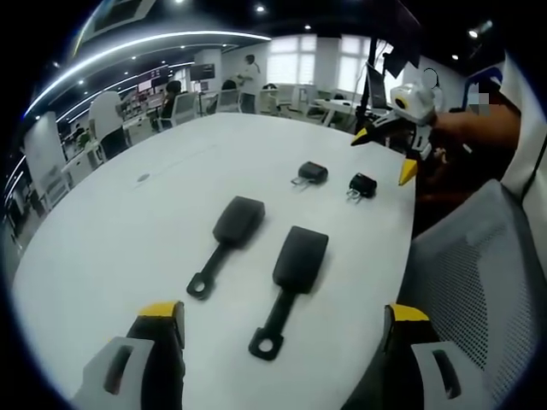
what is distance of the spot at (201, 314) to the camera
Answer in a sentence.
It's 6.3 inches away.
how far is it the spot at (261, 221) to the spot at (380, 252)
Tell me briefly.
About 7.2 inches apart.
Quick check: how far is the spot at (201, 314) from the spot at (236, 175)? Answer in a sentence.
They're about 10.9 inches apart.
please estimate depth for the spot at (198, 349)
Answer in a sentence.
I'd say 5.2 inches.
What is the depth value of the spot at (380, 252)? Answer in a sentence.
That's 9.2 inches.
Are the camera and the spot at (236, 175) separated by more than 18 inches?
No
